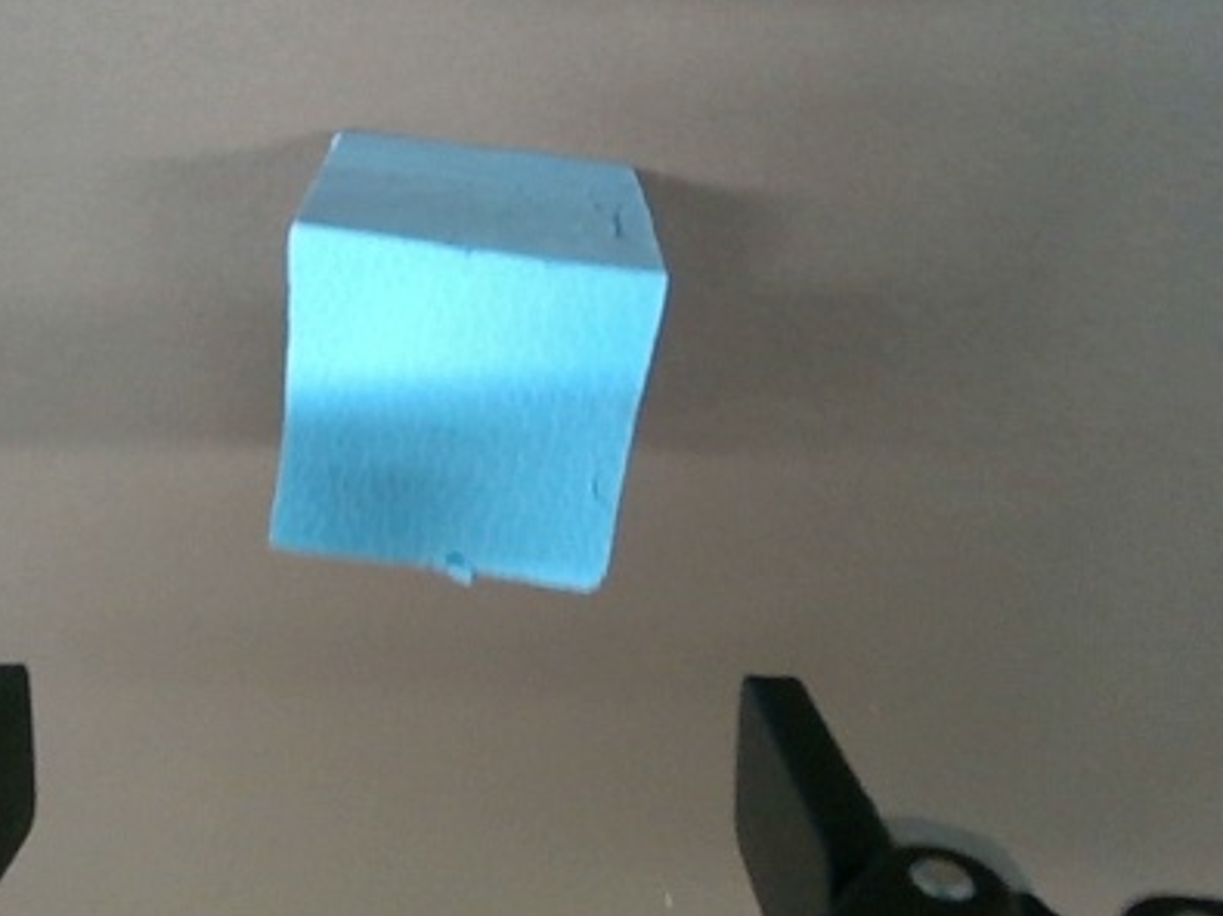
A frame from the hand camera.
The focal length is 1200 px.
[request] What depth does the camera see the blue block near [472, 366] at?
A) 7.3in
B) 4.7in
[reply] A)
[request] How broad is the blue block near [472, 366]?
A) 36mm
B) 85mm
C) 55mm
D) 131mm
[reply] C)
